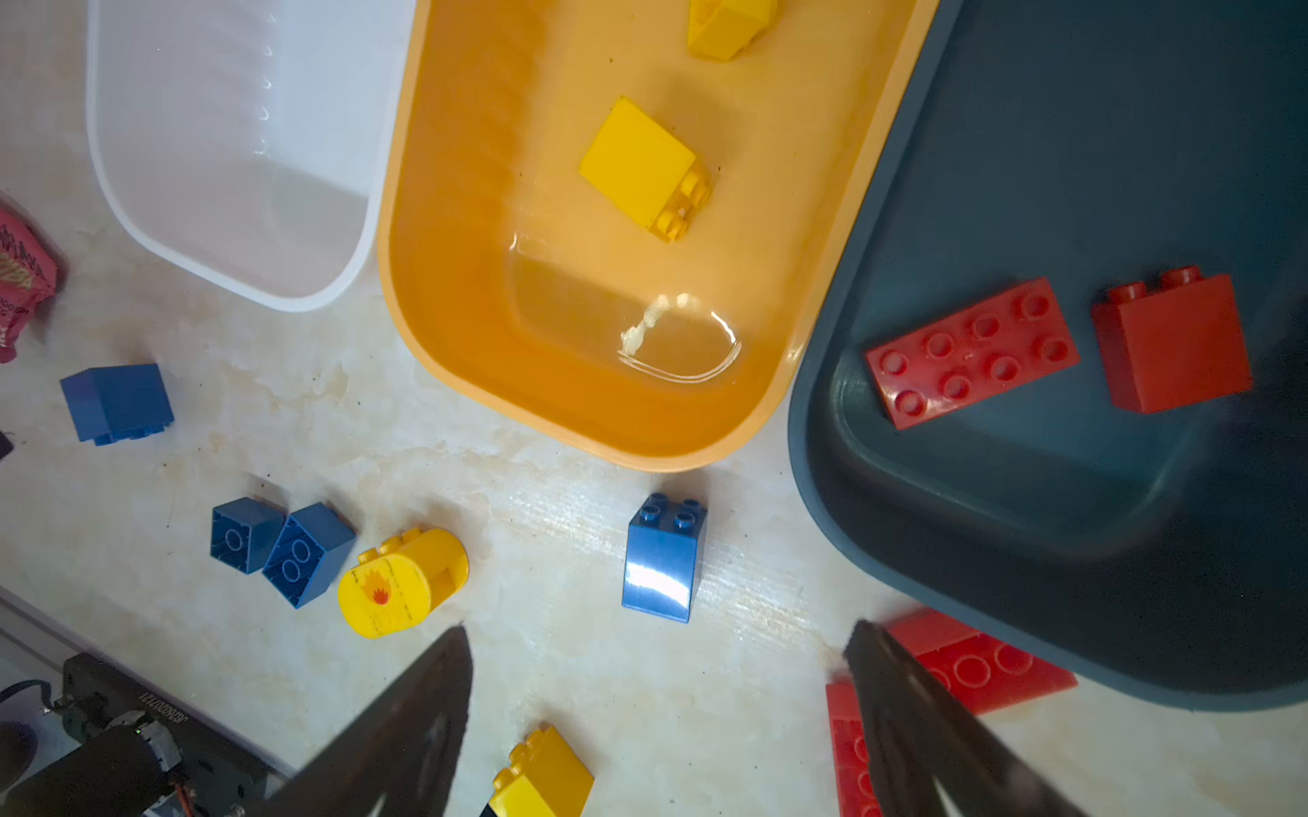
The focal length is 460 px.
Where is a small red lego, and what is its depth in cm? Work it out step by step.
Pixel: (1174, 353)
Edge pixels: (1159, 288), (1186, 404)
Span in pixels = √((1186 - 1159)² + (404 - 288)²) = 119 px
Actual span ≈ 4.0 cm
Depth = focal length × actual span / span in pixels = 460 × 4.0 / 119 = 15.5 cm
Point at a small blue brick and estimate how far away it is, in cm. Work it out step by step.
Pixel: (665, 532)
Edge pixels: (627, 551), (699, 561)
Span in pixels = √((699 - 627)² + (561 - 551)²) = 73 px
Actual span ≈ 3.2 cm
Depth = focal length × actual span / span in pixels = 460 × 3.2 / 73 = 20.2 cm
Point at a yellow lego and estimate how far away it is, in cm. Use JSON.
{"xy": [642, 168], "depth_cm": 17.8}
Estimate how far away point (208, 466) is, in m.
0.31
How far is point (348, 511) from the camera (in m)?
0.28
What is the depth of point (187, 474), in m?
0.32
